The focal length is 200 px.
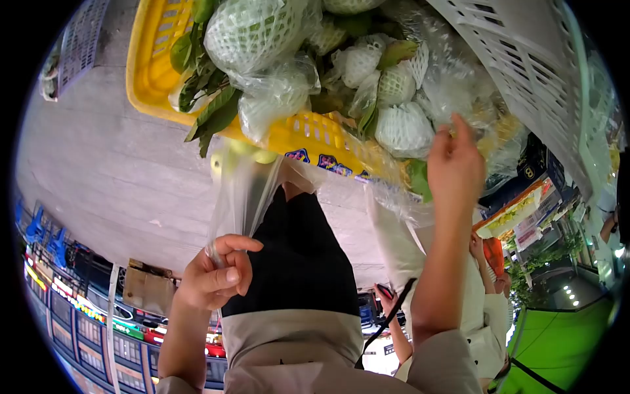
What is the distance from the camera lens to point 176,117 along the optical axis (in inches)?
7.57

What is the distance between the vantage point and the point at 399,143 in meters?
0.319

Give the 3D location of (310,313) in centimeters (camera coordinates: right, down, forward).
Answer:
(-2.7, 23.3, 36.2)

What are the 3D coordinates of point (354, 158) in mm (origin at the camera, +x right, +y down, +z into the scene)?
(51, -66, 333)

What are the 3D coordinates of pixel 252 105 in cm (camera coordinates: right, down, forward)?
(-8.0, -10.3, 19.9)

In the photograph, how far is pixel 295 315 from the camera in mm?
354

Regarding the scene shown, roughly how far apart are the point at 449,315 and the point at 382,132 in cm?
34.8

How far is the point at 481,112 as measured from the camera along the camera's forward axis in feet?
0.776

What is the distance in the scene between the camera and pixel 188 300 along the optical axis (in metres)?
0.206

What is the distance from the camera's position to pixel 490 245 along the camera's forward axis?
836mm

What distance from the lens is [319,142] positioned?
0.307 metres

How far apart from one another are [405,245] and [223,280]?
0.658 metres

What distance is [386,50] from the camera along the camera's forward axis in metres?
0.240

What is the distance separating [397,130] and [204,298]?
1.272 ft

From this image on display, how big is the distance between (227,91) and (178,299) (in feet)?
0.938

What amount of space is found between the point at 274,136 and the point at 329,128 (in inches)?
4.52

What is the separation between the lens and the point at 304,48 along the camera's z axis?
9.86 inches

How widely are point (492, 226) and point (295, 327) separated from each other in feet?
3.838
